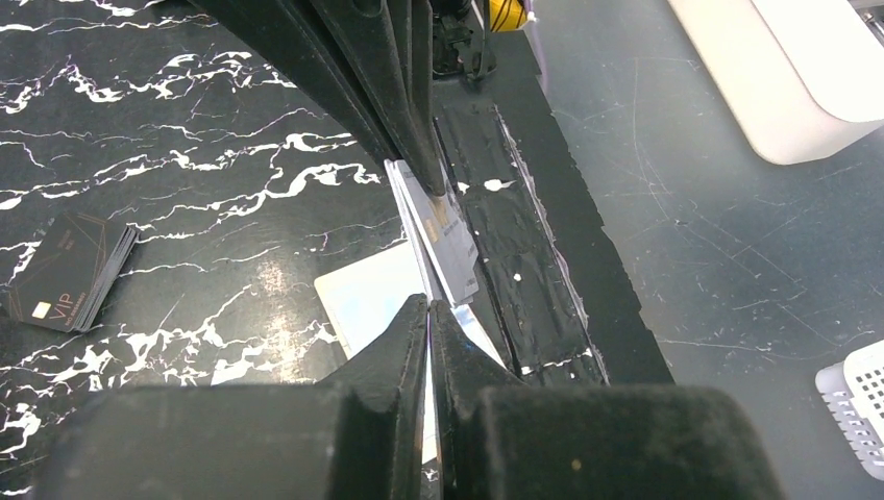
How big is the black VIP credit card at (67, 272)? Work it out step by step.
Physical size ≈ 8.7 cm
Edge pixels: (39, 325), (97, 218)
Apparent size = √((97 - 39)² + (325 - 218)²) = 122 px
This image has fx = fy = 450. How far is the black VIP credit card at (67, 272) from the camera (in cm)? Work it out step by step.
Distance from the camera = focal length · physical size / apparent size = 450 · 8.7 / 122 = 32.1 cm
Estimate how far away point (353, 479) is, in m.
0.04
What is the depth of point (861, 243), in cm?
42.8
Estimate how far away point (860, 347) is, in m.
0.39
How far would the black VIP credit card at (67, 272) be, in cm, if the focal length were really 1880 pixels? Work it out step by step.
Distance from the camera = focal length · physical size / apparent size = 1880 · 8.7 / 122 = 134.1 cm
